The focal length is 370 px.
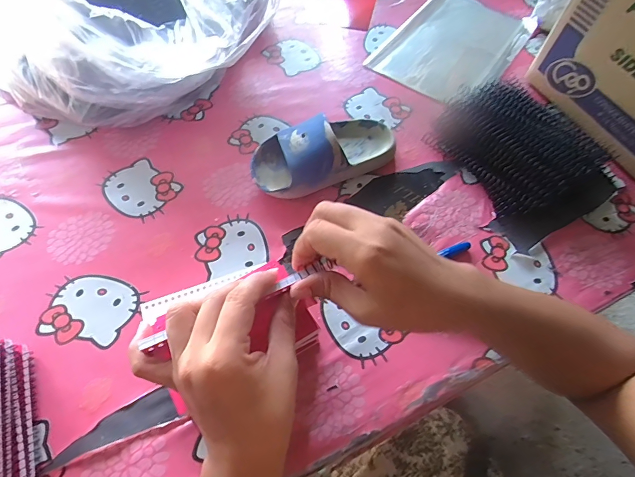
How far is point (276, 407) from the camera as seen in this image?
0.724 ft

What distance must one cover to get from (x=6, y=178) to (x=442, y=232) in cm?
51.1

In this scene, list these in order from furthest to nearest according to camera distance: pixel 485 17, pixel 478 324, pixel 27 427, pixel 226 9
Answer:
1. pixel 485 17
2. pixel 226 9
3. pixel 27 427
4. pixel 478 324

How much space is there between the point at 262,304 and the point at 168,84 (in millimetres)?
296

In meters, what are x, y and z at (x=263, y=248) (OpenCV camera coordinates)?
(-0.059, 0.011, 0.402)

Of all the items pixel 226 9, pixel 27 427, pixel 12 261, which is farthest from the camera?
pixel 226 9

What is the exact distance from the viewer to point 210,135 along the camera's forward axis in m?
0.48

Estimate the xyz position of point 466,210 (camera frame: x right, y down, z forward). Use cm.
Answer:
(17.4, -3.3, 43.6)

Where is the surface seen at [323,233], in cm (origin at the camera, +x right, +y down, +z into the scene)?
(0.4, -0.3, 23.7)

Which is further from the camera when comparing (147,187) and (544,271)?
(147,187)

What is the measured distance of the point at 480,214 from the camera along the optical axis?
0.43 metres

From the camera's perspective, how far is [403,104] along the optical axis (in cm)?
51.6

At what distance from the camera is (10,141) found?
18.38 inches

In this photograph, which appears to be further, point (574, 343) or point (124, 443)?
point (124, 443)

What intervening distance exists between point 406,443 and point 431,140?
1.231 feet

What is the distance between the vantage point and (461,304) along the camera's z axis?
24.7cm

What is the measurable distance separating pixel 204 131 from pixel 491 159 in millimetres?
357

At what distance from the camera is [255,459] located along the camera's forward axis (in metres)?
0.22

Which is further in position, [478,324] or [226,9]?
[226,9]

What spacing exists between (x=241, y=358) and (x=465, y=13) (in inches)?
25.71

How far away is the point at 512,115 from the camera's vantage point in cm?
43.5

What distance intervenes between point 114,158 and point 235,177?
15.4cm

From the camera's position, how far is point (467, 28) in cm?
59.6
